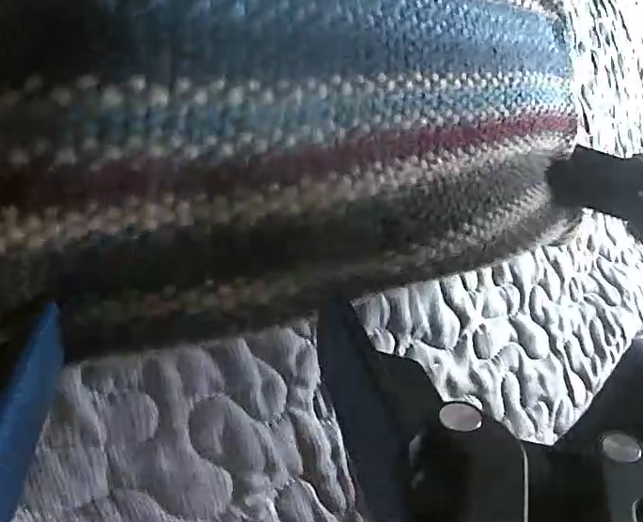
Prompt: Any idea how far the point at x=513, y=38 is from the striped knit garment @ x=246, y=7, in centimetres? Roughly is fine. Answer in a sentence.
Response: The distance separating the point at x=513, y=38 and the striped knit garment @ x=246, y=7 is roughly 11 cm.

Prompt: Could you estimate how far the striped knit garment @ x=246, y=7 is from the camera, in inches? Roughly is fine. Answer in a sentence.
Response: From the viewpoint of this photo, the striped knit garment @ x=246, y=7 is 4 in away.

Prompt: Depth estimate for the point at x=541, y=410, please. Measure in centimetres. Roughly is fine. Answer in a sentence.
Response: The depth of the point at x=541, y=410 is 27 cm.

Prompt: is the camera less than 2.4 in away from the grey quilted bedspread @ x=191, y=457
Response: Nope.

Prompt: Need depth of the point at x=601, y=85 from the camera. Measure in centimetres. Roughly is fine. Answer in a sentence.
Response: The estimated depth of the point at x=601, y=85 from the camera is 35 cm.

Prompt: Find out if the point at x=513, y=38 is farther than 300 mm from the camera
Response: Nope.

